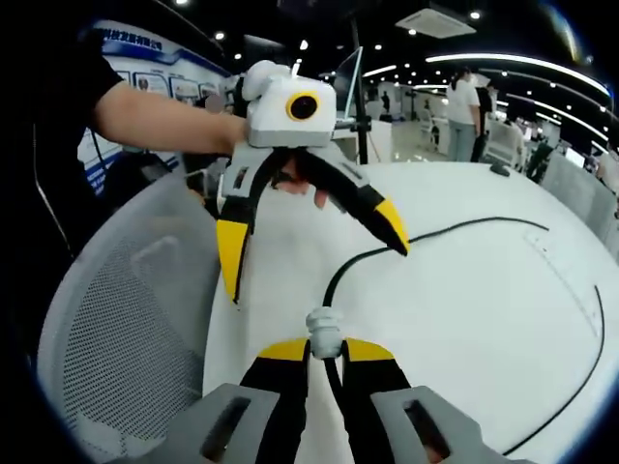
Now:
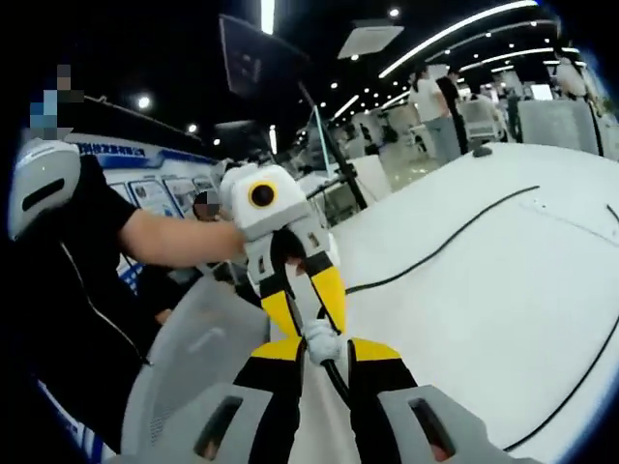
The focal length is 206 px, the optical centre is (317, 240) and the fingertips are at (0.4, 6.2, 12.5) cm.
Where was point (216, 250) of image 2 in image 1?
[196, 141]
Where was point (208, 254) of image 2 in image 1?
[185, 142]
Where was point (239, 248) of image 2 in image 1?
[225, 147]
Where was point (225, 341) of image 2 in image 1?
[178, 254]
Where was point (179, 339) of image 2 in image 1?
[121, 240]
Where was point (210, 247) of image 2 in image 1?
[190, 136]
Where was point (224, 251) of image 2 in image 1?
[206, 145]
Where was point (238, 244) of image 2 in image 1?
[226, 142]
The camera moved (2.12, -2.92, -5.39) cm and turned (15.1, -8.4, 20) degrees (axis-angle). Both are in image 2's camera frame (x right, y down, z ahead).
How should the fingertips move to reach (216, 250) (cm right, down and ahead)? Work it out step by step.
Same point in image 1: (196, 141)
Lens distortion: too large to triangulate
Estimated depth ≈ 31.6 cm
Right of the camera ≈ -16.9 cm
Down from the camera ≈ 1.7 cm
From the fingertips = (right, down, depth) - fingertips = (-16.9, 1.7, 31.6) - (0.4, 6.2, 12.5) = (-17.3, -4.5, 19.1) cm
Between the fingers? no
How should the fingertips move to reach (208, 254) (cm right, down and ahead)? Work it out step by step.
Same point in image 1: (185, 142)
Lens distortion: too large to triangulate
Estimated depth ≈ 31.4 cm
Right of the camera ≈ -18.4 cm
Down from the camera ≈ 2.4 cm
From the fingertips = (right, down, depth) - fingertips = (-18.4, 2.4, 31.4) - (0.4, 6.2, 12.5) = (-18.8, -3.8, 18.9) cm
Between the fingers? no
